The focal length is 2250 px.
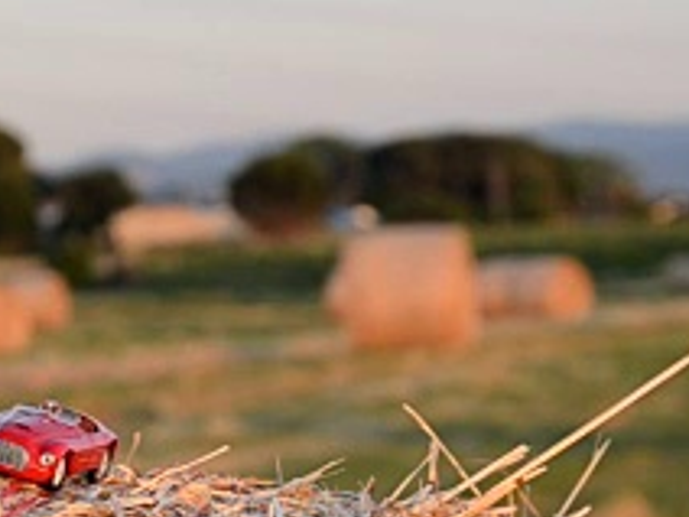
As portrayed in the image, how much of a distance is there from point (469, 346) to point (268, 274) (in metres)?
37.6

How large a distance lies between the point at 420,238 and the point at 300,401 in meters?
9.82

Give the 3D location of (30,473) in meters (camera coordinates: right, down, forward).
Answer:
(-0.53, 0.36, 3.78)

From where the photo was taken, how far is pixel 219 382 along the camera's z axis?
1137 inches

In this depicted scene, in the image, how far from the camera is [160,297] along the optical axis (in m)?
61.9

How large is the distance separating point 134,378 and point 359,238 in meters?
6.90

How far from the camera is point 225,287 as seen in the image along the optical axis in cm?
6968

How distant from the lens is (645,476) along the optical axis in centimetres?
1846

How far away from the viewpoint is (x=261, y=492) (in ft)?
13.7

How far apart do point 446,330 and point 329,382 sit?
6572 mm

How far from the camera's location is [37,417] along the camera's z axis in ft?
12.8

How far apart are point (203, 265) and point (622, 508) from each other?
6284 centimetres

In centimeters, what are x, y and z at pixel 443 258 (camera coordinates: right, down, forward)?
(152, 0, 3515)

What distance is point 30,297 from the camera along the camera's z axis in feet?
148

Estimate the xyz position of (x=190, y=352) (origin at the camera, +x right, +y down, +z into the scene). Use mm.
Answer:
(-2423, 1486, 35363)

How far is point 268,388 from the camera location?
2769 centimetres

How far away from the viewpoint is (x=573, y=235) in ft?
265

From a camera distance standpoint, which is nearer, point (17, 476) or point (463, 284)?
point (17, 476)

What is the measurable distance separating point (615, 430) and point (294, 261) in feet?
172
